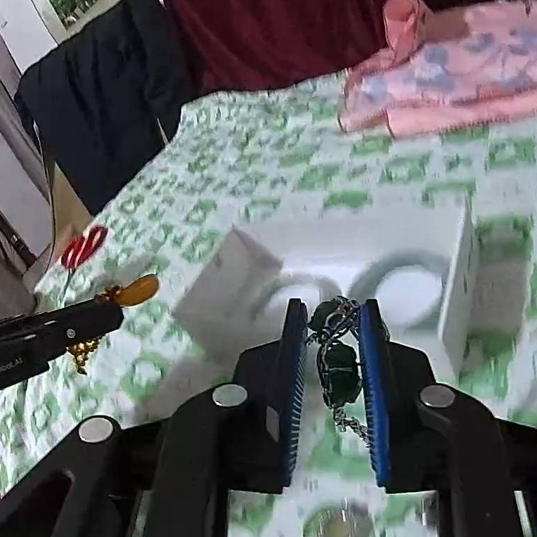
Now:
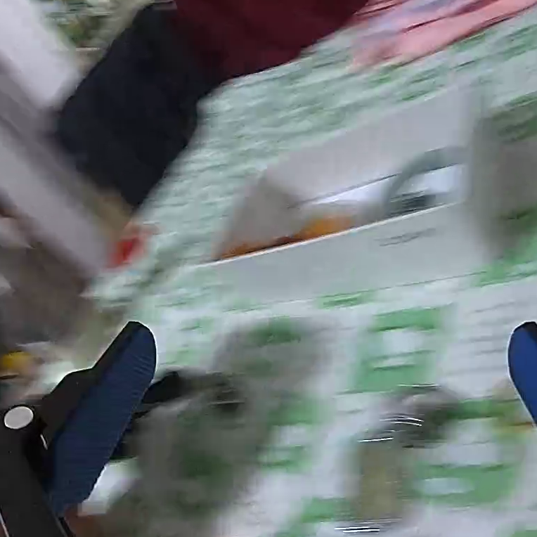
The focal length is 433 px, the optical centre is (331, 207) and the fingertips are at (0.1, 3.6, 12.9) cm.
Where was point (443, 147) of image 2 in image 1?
[425, 250]
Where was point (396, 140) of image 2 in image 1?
[383, 235]
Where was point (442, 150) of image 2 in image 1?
[423, 252]
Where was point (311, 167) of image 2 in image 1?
[292, 236]
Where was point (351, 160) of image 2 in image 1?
[334, 240]
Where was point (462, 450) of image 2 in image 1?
[404, 531]
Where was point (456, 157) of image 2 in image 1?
[436, 266]
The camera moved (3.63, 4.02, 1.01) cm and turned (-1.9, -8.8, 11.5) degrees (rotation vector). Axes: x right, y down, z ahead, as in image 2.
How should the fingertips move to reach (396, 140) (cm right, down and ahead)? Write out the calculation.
In image 1: (383, 235)
Lens distortion: small
Without the rotation = (383, 235) rotated by (1.9, 8.8, -11.5) degrees = (455, 203)
Parallax in y = 203 - 140 = 63 px
Pixels from centre = 203 - 207 = -4 px
Depth = (focal length * move down - pixels from centre * move ahead) / parallax = (433 * 4.02 - (-4) * 1.01) / 63 = (1740.66 - (-4.04)) / 63 = 1744.7 / 63 = 27.7 cm
Right of the camera ~ 4.3 cm
Down from the camera ~ -4.4 cm
From the fingertips = (right, down, depth) - fingertips = (4.3, -4.4, 27.7) - (0.1, 3.6, 12.9) = (4.2, -8.0, 14.8) cm
Would closing now pinch that exact spot? no
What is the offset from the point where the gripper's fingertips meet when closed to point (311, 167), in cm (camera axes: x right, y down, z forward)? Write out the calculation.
In image 1: (292, 236)
Lens distortion: small
Without the rotation = (292, 236) rotated by (1.9, 8.8, -11.5) degrees = (363, 222)
Parallax in y = 222 - 167 = 55 px
Pixels from centre = 222 - 207 = 15 px
Depth = (focal length * move down - pixels from centre * move ahead) / parallax = (433 * 4.02 - 15 * 1.01) / 55 = (1740.66 - 15.15) / 55 = 1725.51 / 55 = 31.4 cm
Right of the camera = (x - centre x) * depth / focal length = (311 - 331) * 31.4 / 433 = -1.5 cm
Down from the camera = (y - centre y) * depth / focal length = (167 - 207) * 31.4 / 433 = -2.9 cm
From the fingertips = (right, down, depth) - fingertips = (-1.5, -2.9, 31.4) - (0.1, 3.6, 12.9) = (-1.6, -6.5, 18.5) cm
Would closing now pinch that exact spot? no
